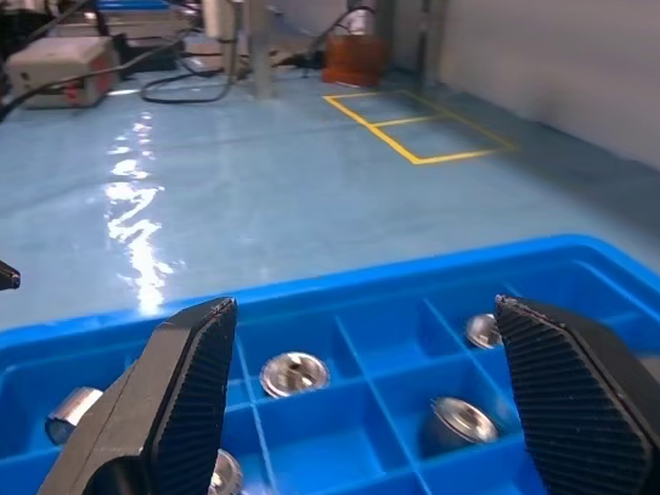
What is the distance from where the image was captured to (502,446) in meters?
0.21

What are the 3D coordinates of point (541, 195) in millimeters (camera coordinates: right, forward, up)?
(224, 515, 56)

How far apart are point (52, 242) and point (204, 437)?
0.41 metres

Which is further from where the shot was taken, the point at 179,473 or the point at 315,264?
the point at 315,264

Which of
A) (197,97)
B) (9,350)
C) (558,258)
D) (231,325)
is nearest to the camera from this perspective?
(231,325)

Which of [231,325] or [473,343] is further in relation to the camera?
[473,343]

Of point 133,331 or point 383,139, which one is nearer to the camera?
point 133,331

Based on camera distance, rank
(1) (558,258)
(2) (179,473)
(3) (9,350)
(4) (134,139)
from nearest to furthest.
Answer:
1. (2) (179,473)
2. (3) (9,350)
3. (1) (558,258)
4. (4) (134,139)

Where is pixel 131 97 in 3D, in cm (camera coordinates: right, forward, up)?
(-33.3, 79.6, 25.2)

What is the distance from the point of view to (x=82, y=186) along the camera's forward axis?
511 millimetres

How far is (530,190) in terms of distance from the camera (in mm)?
524

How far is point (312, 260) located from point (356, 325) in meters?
0.13

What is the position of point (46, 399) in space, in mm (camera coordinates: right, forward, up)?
(-135, 221, -73)

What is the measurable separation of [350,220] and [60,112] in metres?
0.55

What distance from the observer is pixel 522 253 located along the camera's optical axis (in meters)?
0.29

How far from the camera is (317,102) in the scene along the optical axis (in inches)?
31.03

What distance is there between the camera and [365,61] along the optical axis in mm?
873

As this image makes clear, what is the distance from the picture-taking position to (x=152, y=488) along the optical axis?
6.1 centimetres

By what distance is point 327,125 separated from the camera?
0.69 m

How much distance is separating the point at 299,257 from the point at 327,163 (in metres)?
0.20

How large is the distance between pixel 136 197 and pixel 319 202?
0.620 feet

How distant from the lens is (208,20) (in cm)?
80.0

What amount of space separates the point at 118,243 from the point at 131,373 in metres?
0.38
